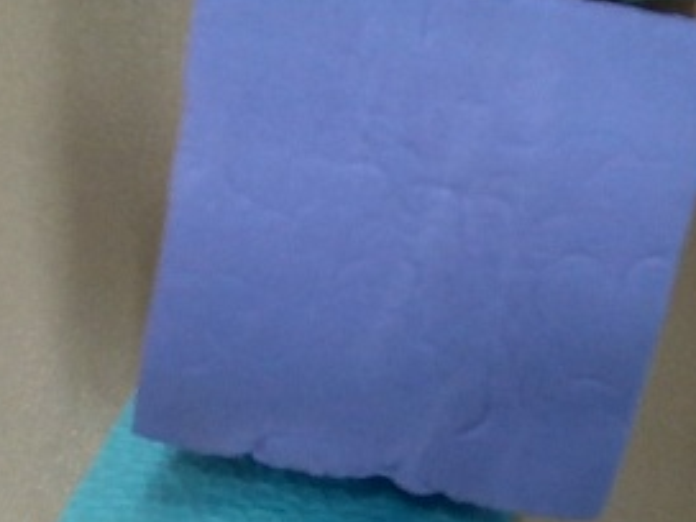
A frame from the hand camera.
### How far off is the surface at (305, 280) from the surface at (633, 95) in metres? Number only.
0.041

### What depth does the camera see the surface at (456, 165) at in metres? Number only.
0.107

### Tell me how far into the scene the surface at (633, 95) sits, measured from the camera. Report lengths in metres. Number only.
0.106

### How far does the surface at (78, 11) lie from the point of view of this shot in metres? Number only.
0.160

